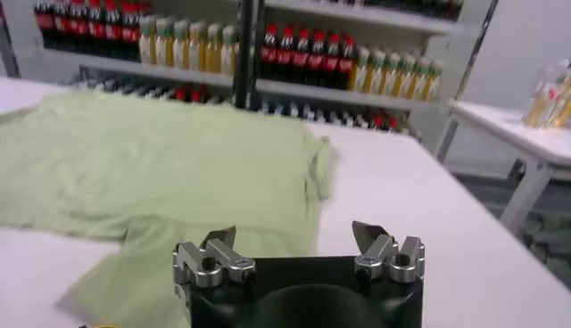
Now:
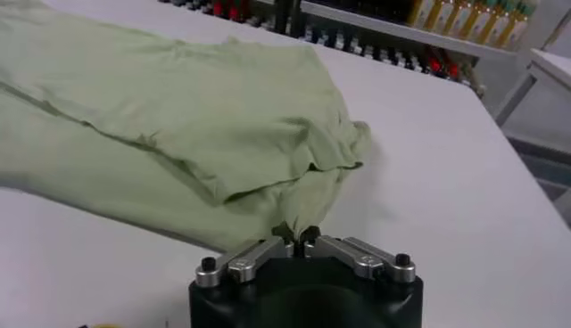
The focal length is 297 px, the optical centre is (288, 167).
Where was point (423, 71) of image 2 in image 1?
[369, 126]
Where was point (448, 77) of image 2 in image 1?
[390, 129]
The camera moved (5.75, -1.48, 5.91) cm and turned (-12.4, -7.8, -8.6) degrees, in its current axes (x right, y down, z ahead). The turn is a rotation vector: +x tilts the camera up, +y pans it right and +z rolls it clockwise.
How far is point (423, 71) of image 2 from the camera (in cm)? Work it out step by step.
In image 1: (369, 126)
Lens distortion: small
With the camera's turn undone = (369, 126) rotated by (12.4, 7.8, 8.6) degrees = (431, 71)
Disparity in x = 431 - 423 = 8 px, too small to triangulate
Depth by eye ≈ 126.6 cm
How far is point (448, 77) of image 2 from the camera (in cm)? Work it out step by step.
In image 1: (390, 129)
Lens distortion: small
With the camera's turn undone = (390, 129) rotated by (12.4, 7.8, 8.6) degrees = (455, 77)
Disparity in x = 455 - 448 = 7 px, too small to triangulate
Depth by eye ≈ 125.2 cm
